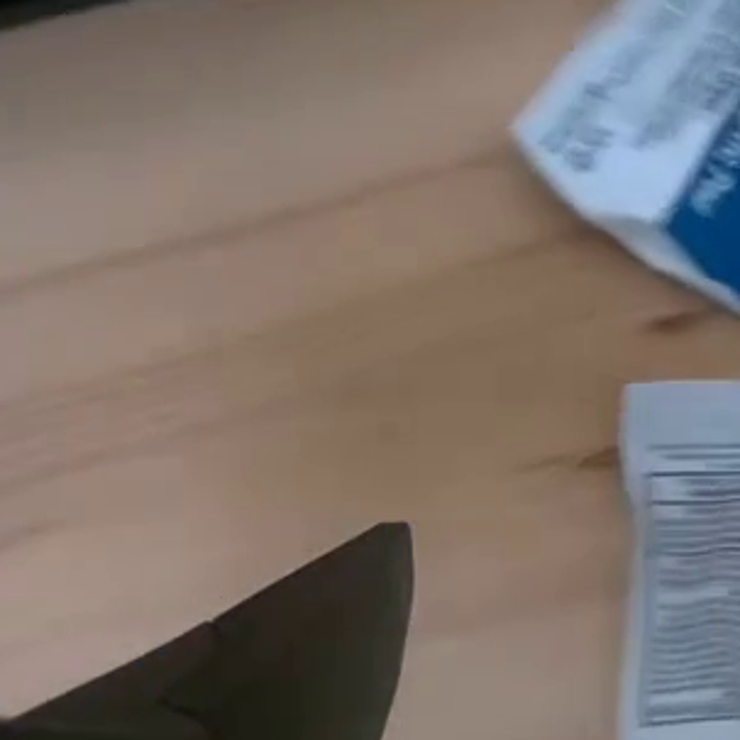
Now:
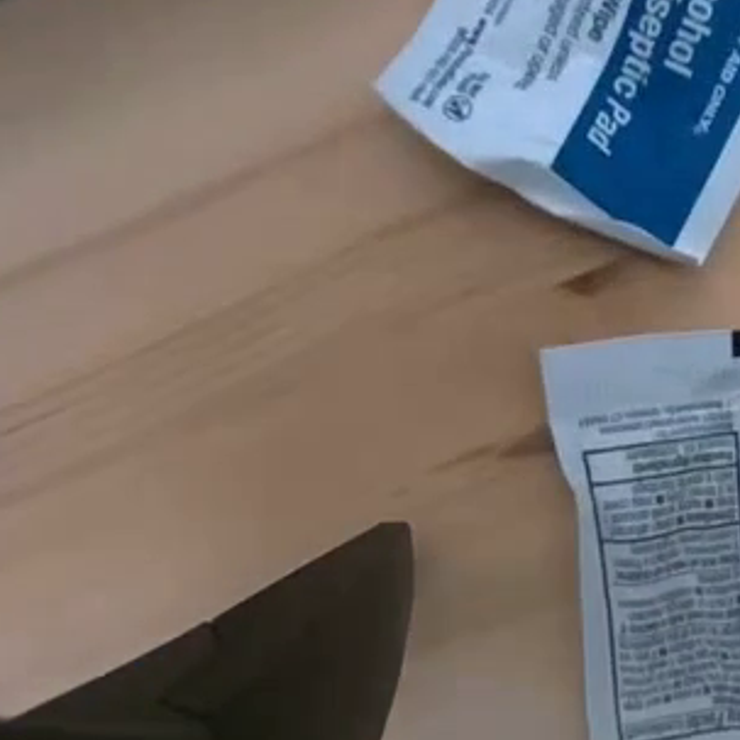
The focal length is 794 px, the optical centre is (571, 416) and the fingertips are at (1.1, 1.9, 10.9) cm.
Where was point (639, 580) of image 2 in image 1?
[679, 588]
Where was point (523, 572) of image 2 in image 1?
[579, 569]
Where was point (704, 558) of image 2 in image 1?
[737, 574]
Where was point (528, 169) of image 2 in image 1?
[637, 225]
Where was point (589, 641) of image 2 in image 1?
[629, 633]
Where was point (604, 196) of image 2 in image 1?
[699, 255]
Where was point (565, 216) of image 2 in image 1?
[662, 270]
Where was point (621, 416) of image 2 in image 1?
[684, 446]
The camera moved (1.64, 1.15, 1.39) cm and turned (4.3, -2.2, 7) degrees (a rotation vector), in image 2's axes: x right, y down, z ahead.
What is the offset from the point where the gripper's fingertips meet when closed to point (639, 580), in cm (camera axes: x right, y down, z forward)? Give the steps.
In image 1: (679, 588)
Lens distortion: small
Without the rotation = (679, 588) rotated by (-4.3, 2.2, -7) degrees = (737, 636)
Disparity in x = 737 - 639 = 98 px
Pixels from centre = 737 - 571 = 166 px
Depth = (focal length × move right - pixels from centre × move ahead) / disparity = (794 × 1.64 - 166 × 1.39) / 98 = (1302.16 - 230.74) / 98 = 1071.42 / 98 = 10.9 cm
Right of the camera = (x - centre x) × depth / focal length = (639 - 571) × 10.9 / 794 = 0.9 cm
Down from the camera = (y - centre y) × depth / focal length = (580 - 416) × 10.9 / 794 = 2.3 cm
Offset = (right, down, depth) - fingertips = (0.9, 2.3, 10.9) - (1.1, 1.9, 10.9) = (-0.2, 0.4, 0.0) cm
Would the fingertips close on that exact spot? yes
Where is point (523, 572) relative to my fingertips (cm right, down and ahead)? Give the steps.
In image 1: (579, 569)
Lens distortion: small
Without the rotation = (579, 569) rotated by (-4.3, 2.2, -7) degrees = (633, 628)
Disparity in x = 633 - 523 = 110 px
Pixels from centre = 633 - 571 = 62 px
Depth = (focal length × move right - pixels from centre × move ahead) / disparity = (794 × 1.64 - 62 × 1.39) / 110 = (1302.16 - 86.18) / 110 = 1215.98 / 110 = 11.1 cm
Right of the camera = (x - centre x) × depth / focal length = (523 - 571) × 11.1 / 794 = -0.7 cm
Down from the camera = (y - centre y) × depth / focal length = (572 - 416) × 11.1 / 794 = 2.2 cm
Offset = (right, down, depth) - fingertips = (-0.7, 2.2, 11.1) - (1.1, 1.9, 10.9) = (-1.8, 0.3, 0.2) cm
Would the fingertips close on that exact spot? yes
